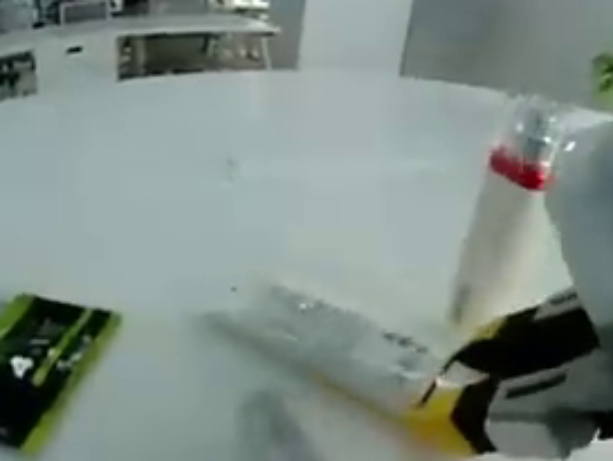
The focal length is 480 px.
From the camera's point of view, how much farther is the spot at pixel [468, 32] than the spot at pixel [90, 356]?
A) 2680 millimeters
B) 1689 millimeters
A)

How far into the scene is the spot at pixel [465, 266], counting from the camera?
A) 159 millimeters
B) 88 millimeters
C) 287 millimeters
C)

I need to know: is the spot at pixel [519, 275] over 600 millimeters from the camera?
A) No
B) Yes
A)

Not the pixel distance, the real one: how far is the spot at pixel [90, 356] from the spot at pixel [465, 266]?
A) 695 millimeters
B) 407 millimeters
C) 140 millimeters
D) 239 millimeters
D)

